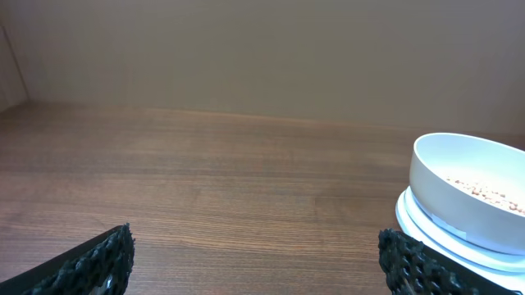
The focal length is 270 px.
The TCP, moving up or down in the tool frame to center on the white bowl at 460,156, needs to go 96 millimetres down.
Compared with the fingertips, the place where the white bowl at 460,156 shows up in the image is higher.
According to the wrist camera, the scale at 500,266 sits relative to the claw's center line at 148 millimetres down.
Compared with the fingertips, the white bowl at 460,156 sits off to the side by 270 millimetres right.
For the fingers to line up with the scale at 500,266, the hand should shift 235 millimetres right.
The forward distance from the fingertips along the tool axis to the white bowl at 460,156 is 249 millimetres.
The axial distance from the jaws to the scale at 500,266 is 113 millimetres.
